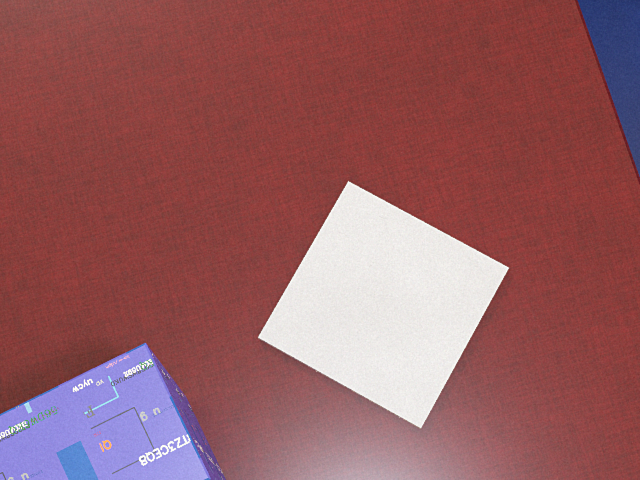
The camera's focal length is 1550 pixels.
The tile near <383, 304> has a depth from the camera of 31 inches.
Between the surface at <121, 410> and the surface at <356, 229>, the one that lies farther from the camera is the surface at <356, 229>.
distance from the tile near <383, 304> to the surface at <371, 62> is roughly 5 inches
